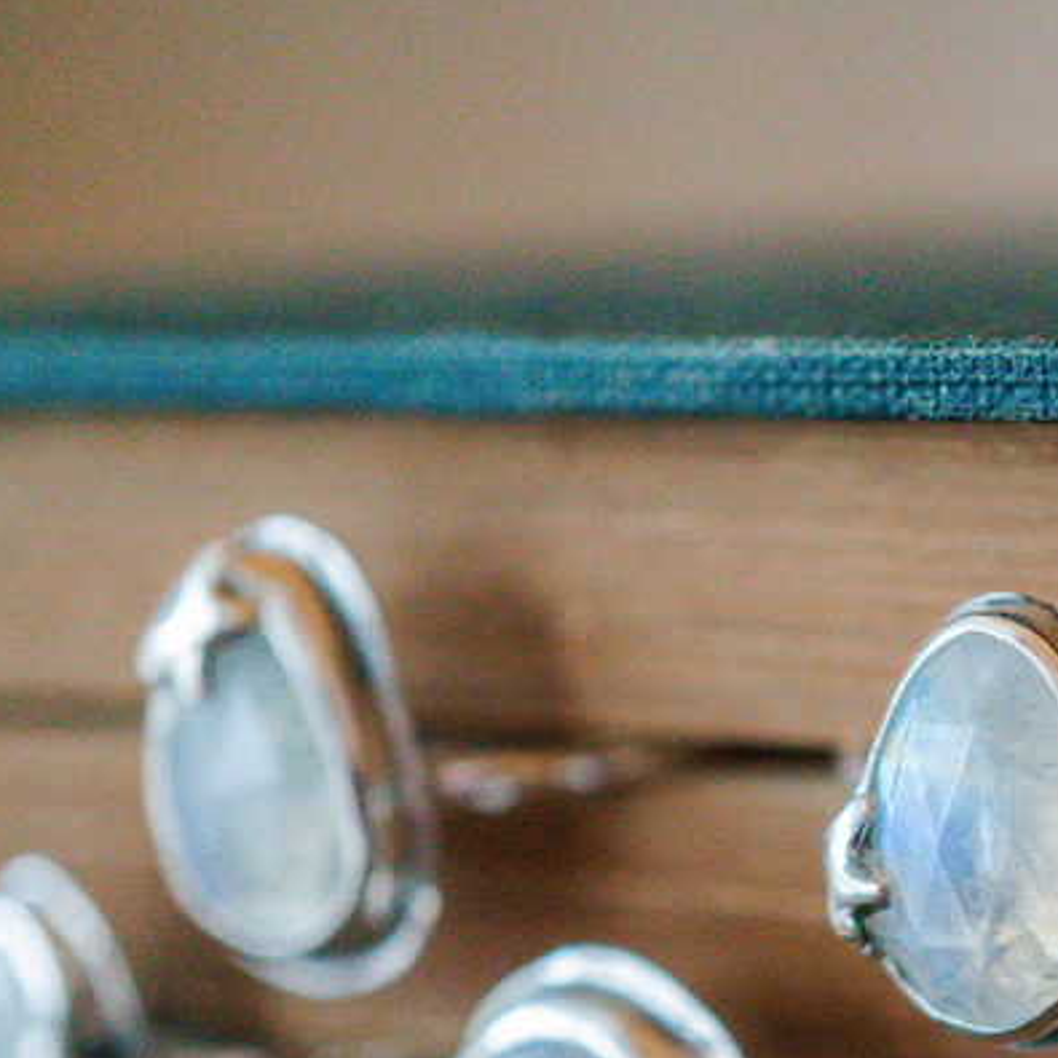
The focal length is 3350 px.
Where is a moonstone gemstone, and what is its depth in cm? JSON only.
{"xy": [984, 839], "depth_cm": 11.5}
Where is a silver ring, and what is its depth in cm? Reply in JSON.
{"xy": [1035, 828], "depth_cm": 11.4}
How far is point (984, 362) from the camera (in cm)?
12.1
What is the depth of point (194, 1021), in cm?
15.5
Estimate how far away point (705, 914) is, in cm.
13.7
